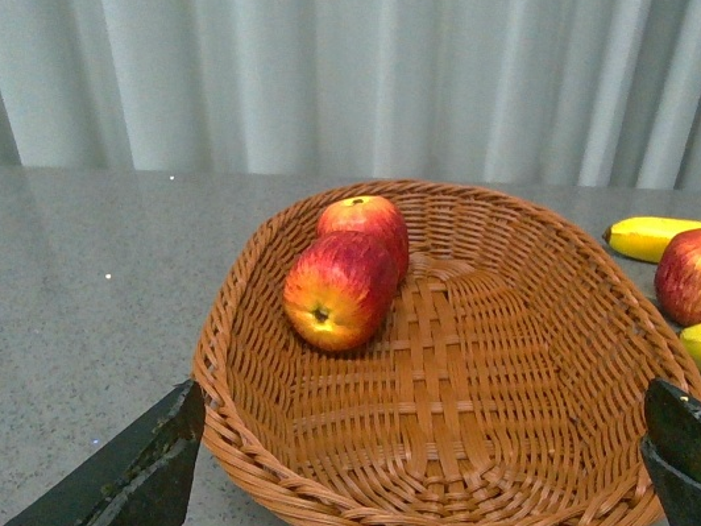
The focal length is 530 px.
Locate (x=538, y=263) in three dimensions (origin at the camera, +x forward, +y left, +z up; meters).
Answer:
(0.382, -0.138, 0.000)

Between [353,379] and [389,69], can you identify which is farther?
[389,69]

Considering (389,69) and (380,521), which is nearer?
(380,521)

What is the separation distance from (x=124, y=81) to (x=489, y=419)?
577mm

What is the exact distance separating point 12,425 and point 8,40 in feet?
1.72

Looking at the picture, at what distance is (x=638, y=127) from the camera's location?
640mm

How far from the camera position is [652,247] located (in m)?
0.46

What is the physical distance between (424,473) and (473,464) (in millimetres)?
25

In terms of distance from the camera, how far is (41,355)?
352mm

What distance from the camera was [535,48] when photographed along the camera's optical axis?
0.59 metres

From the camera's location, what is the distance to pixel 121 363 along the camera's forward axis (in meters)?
0.34

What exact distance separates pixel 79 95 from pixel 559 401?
0.68 meters

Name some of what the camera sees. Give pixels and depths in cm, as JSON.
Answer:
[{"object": "apple basket", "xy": [500, 197], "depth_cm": 42.2}]

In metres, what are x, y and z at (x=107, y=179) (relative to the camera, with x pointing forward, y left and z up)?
(0.663, 0.301, 0.103)

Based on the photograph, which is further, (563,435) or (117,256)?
(117,256)

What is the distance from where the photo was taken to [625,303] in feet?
0.96

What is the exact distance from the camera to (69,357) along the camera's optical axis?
1.148 ft

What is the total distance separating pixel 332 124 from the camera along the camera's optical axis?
68.3cm
